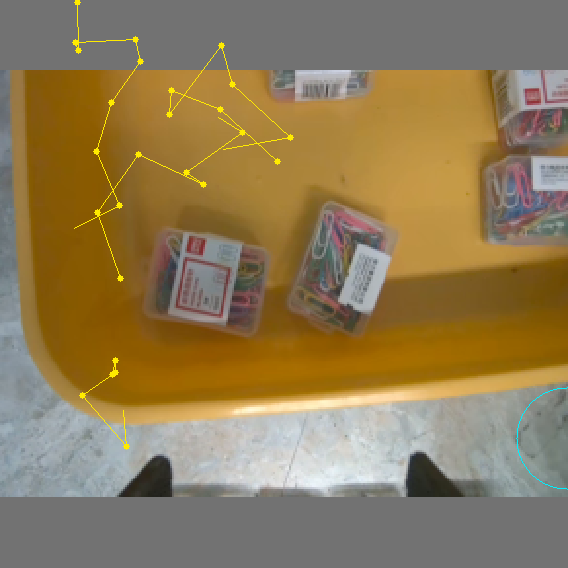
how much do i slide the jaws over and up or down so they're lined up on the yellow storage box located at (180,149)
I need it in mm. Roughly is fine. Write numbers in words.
Seventy-four millimetres to the left, sixty-one millimetres up

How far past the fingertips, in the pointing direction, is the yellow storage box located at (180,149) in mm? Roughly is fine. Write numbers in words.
One hundred seventy-nine millimetres

